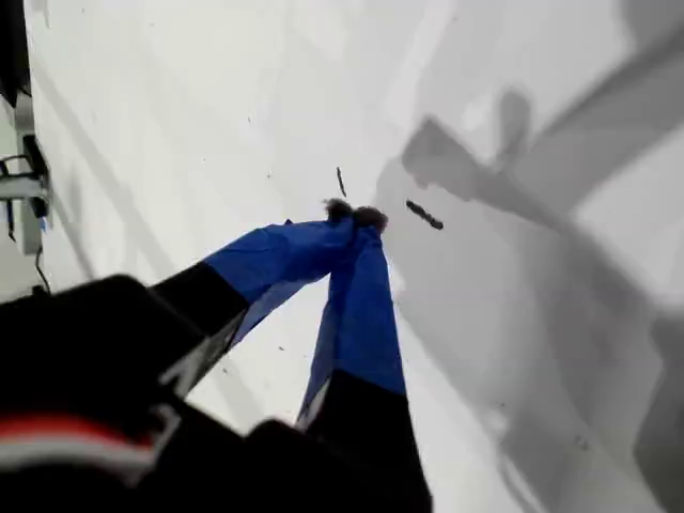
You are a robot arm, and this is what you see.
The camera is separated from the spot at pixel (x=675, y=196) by 10.5 cm.
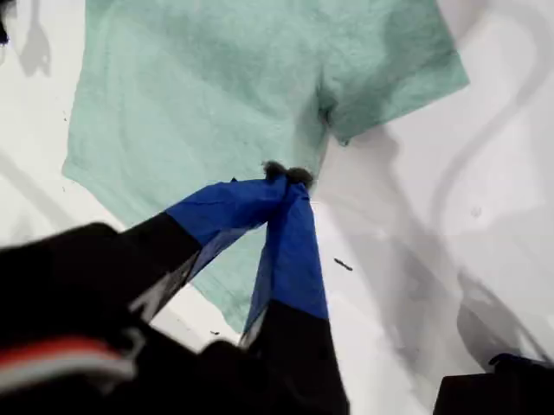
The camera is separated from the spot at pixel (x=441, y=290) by 28.0 cm.
